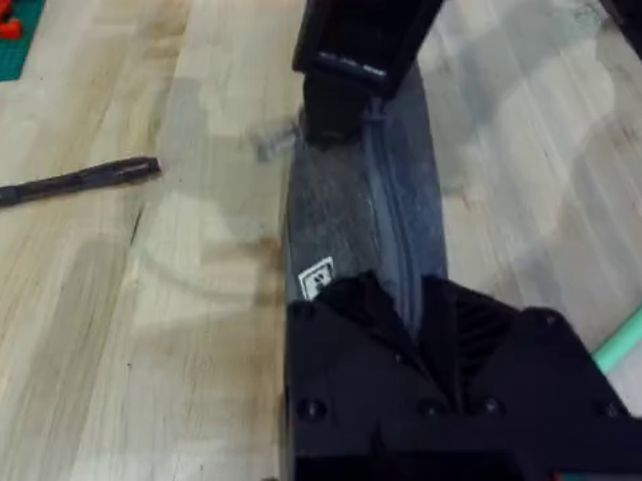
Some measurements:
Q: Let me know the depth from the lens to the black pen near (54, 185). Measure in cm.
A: It's about 30.8 cm away.
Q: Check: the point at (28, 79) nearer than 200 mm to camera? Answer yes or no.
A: No
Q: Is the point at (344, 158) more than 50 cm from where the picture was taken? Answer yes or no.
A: No
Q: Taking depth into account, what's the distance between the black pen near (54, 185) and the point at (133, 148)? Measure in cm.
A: Roughly 6.0 cm in a straight line.
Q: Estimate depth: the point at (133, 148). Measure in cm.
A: 34.1 cm from the camera.
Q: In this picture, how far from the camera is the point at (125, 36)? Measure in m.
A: It's 0.426 m away.
